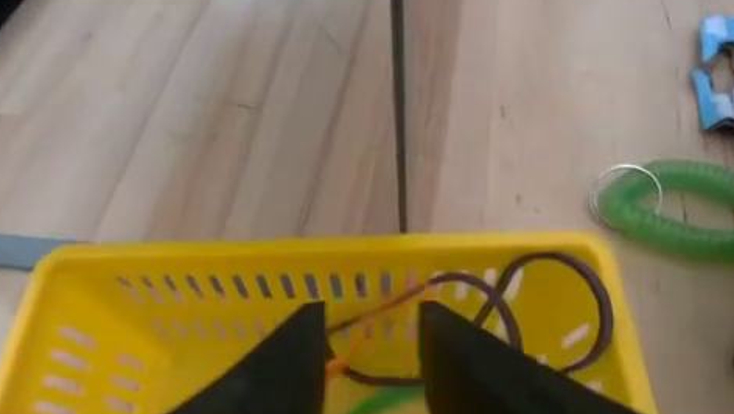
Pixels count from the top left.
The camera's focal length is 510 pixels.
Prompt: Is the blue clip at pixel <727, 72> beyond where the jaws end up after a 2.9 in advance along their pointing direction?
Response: yes

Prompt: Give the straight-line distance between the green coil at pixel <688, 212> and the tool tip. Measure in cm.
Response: 14.6 cm

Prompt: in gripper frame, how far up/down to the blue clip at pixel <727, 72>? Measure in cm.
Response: up by 5.0 cm

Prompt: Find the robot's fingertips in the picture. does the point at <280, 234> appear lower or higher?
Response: higher

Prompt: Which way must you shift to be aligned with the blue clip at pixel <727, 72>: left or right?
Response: right

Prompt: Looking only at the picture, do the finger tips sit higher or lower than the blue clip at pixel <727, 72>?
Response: lower

